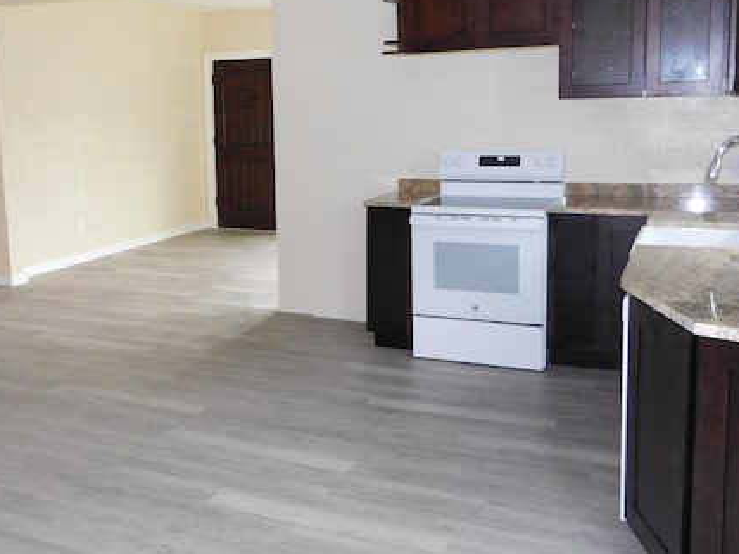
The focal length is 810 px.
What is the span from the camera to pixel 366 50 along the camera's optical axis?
524 cm

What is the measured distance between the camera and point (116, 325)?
5.56 meters

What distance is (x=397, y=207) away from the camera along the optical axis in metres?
4.79

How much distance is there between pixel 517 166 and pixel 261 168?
515 centimetres

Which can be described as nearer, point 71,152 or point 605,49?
point 605,49

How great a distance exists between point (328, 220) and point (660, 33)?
2.41 metres

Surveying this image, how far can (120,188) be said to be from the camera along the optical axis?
8.23 metres

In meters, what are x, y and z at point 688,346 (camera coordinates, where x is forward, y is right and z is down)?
(2.16, 0.82, 0.17)

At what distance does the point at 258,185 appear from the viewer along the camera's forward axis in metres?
9.65

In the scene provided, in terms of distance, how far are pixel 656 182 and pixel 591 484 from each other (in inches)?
86.0

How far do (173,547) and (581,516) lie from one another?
4.67ft

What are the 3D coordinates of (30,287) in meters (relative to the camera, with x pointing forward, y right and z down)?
(6.70, -2.85, 0.09)

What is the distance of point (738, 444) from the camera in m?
2.10

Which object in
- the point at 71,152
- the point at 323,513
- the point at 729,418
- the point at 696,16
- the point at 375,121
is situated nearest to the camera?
the point at 729,418

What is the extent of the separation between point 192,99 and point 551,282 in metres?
6.12

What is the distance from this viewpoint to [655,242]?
12.1 feet

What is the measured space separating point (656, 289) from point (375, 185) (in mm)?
3113

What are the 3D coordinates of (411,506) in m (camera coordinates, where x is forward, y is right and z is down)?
(3.06, 0.15, 0.84)

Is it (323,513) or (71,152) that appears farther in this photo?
(71,152)

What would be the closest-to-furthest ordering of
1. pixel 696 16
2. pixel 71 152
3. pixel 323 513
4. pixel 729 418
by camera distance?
pixel 729 418, pixel 323 513, pixel 696 16, pixel 71 152

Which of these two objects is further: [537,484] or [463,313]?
[463,313]

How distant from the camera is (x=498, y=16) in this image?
4.51 m

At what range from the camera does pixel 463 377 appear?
4.48 metres
